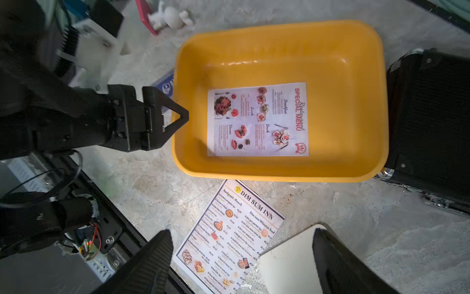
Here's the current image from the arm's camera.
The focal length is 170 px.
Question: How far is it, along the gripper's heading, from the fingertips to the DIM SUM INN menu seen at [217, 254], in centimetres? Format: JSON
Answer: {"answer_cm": 14.5}

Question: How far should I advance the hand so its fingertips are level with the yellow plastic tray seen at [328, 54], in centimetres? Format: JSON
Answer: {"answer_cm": 31.0}

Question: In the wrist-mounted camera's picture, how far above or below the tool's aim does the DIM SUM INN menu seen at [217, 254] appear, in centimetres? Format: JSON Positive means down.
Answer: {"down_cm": 24.6}

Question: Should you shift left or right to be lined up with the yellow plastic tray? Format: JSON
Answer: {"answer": "right"}

